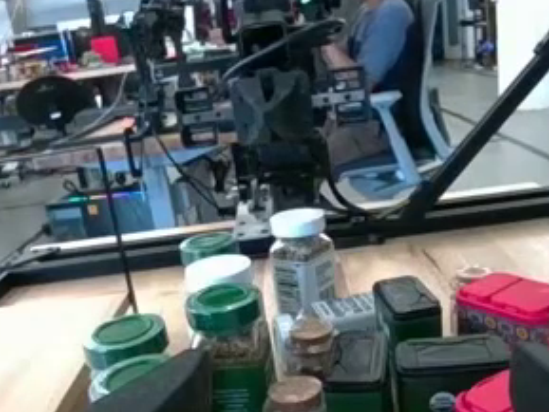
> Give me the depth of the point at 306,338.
401 millimetres
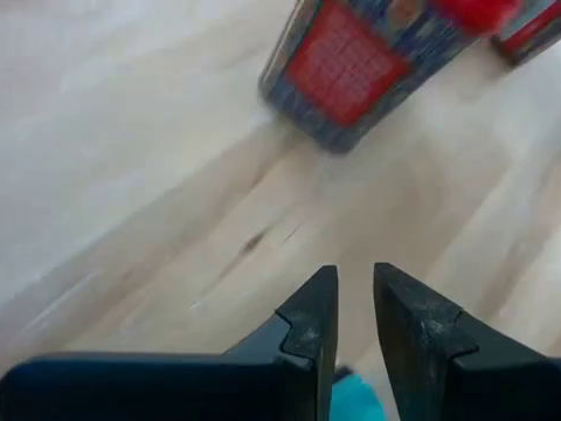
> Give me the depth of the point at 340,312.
139 millimetres
